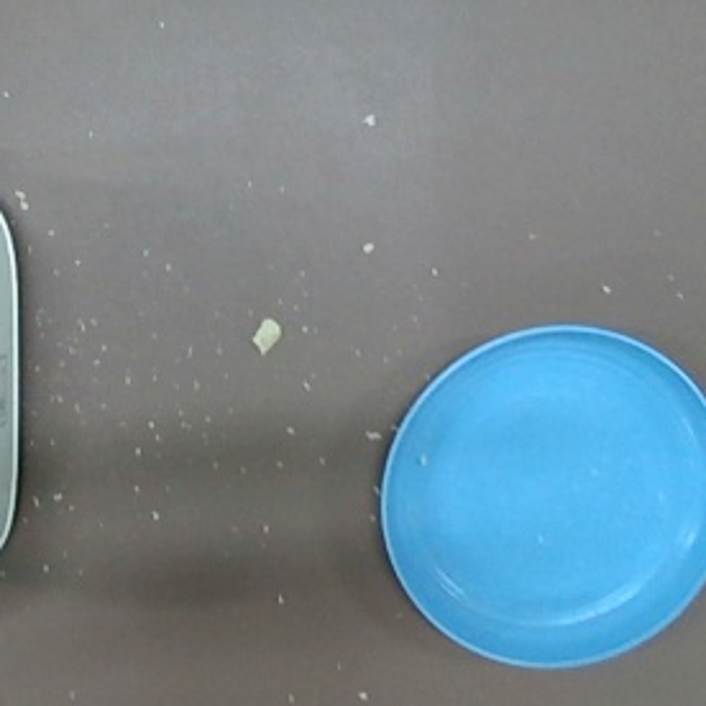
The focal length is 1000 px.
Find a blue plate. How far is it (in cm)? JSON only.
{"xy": [561, 474], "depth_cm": 57.0}
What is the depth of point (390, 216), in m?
0.553
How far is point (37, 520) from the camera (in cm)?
58.0
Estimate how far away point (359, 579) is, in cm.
58.6
